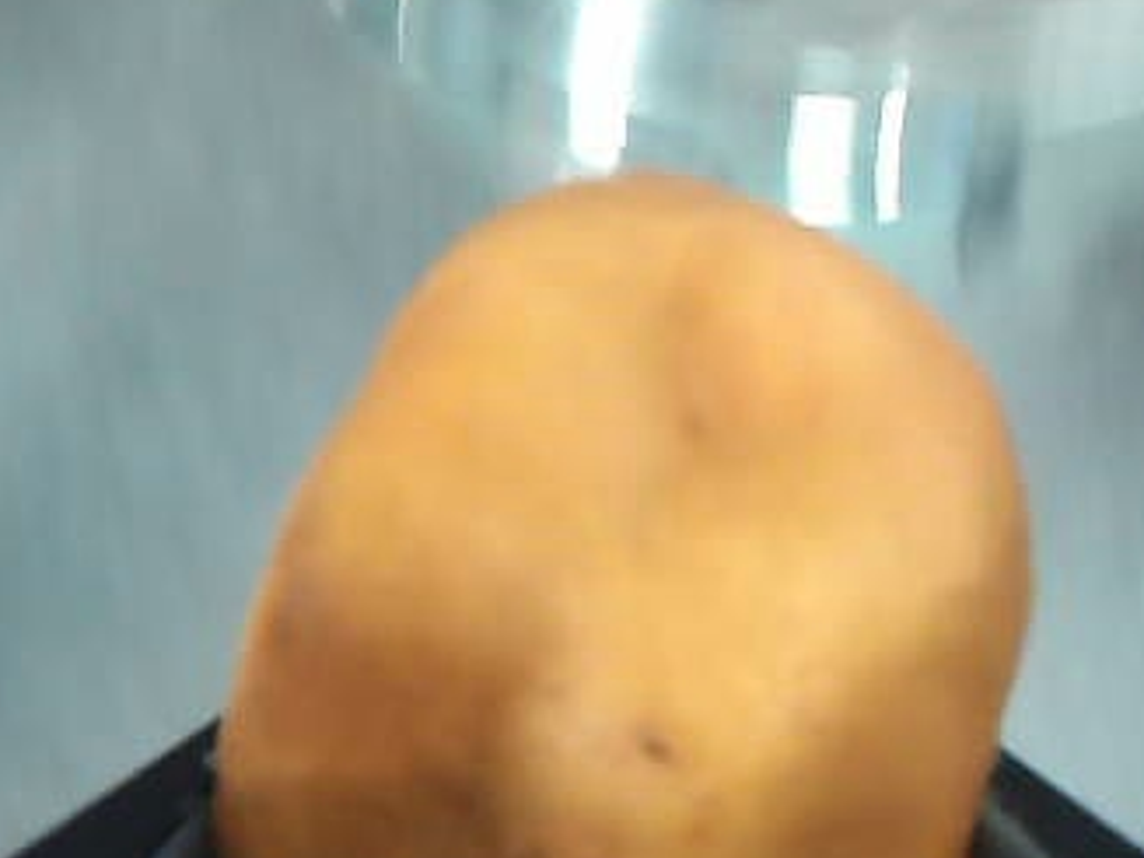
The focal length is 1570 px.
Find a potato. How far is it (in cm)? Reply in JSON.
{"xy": [638, 621], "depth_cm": 9.3}
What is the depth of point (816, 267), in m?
0.109
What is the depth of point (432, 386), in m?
0.101
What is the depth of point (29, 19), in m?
0.370
